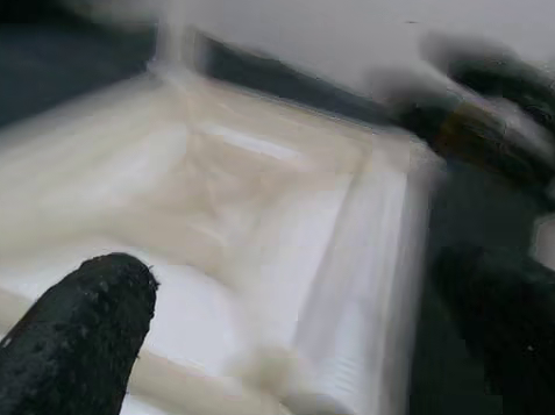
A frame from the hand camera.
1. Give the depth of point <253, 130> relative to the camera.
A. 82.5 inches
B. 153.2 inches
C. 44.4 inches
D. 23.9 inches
D.
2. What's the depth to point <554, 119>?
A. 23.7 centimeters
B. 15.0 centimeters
A.
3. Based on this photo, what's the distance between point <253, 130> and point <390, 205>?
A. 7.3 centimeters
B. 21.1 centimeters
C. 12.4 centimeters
B.
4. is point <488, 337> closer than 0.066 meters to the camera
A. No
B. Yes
A.
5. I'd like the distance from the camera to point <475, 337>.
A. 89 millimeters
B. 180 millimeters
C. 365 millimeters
A.
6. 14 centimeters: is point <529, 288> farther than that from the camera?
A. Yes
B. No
B.
